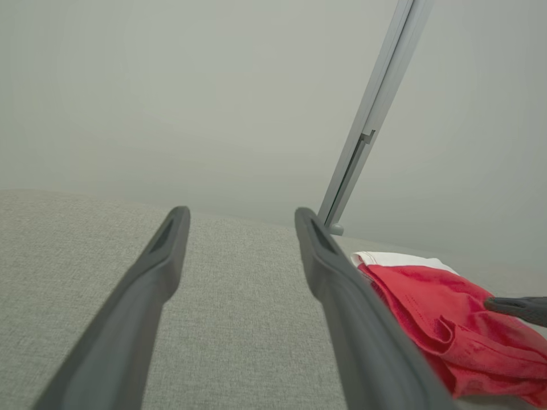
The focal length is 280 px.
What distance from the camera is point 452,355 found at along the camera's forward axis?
9.18 inches

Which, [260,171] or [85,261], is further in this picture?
[260,171]

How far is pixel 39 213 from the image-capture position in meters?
0.332

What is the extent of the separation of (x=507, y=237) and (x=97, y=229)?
1.046 meters

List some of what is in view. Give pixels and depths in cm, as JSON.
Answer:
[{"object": "garment", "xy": [433, 302], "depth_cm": 29.0}]

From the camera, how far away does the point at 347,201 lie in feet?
2.520

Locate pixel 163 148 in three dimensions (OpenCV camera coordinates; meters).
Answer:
(-0.266, -0.138, 0.658)

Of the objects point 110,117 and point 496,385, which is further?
point 110,117

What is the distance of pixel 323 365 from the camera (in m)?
0.239

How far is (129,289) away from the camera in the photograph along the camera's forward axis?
66 mm

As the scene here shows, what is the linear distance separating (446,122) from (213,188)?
58.6cm

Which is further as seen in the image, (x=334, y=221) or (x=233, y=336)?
(x=334, y=221)

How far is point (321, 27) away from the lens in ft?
1.873

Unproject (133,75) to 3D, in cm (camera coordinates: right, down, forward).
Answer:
(-30.5, -28.4, 58.0)

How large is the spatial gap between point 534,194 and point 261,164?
75.5 centimetres

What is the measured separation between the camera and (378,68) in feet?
2.025

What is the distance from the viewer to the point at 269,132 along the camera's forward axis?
2.172ft

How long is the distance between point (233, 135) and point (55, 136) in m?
0.431
